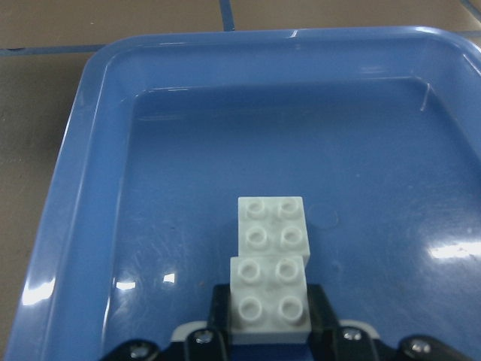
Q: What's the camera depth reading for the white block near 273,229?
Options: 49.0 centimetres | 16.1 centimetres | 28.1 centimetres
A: 16.1 centimetres
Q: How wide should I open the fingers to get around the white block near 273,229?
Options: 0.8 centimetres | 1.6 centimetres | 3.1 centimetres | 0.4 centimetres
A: 3.1 centimetres
